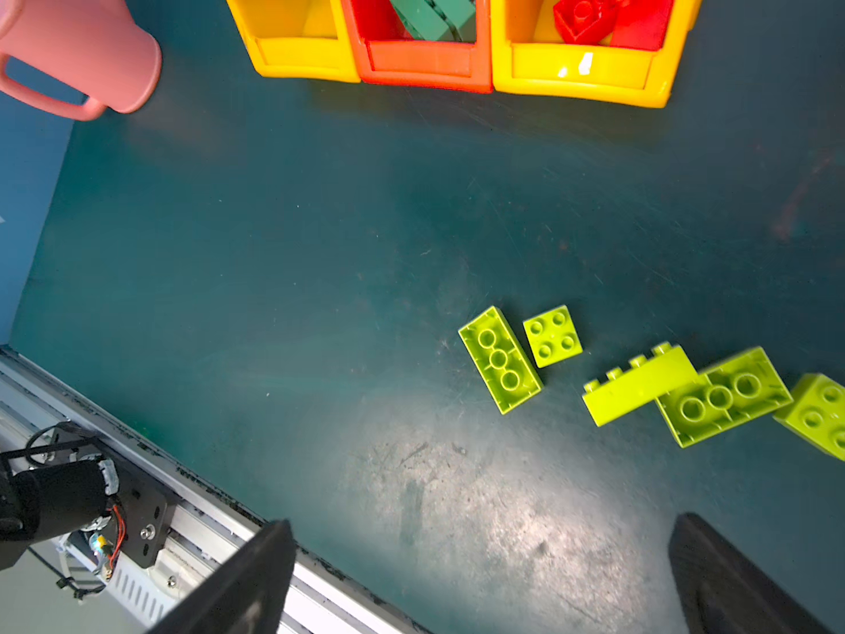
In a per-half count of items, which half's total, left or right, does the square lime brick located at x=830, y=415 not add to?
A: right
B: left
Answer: B: left
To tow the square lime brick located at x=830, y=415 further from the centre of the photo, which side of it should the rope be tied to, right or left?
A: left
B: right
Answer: B: right
